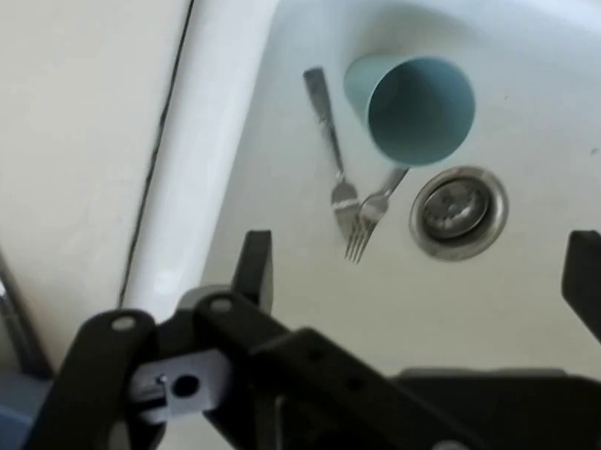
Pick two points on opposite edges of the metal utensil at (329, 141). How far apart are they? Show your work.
Physical span ~ 18.0 cm
Edge pixels: (311, 68), (352, 233)
Span in pixels = sqrt((352 - 311)**2 + (233 - 68)**2) = 170 px
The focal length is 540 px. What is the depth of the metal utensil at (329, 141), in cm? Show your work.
Depth = focal length * physical span / span in pixels = 540 * 18.0 / 170 = 57.2 cm
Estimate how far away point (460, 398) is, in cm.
9.0
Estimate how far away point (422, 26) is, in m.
0.522
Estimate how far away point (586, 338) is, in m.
0.697
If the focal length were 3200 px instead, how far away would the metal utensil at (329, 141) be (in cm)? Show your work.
Depth = focal length * physical span / span in pixels = 3200 * 18.0 / 170 = 338.8 cm
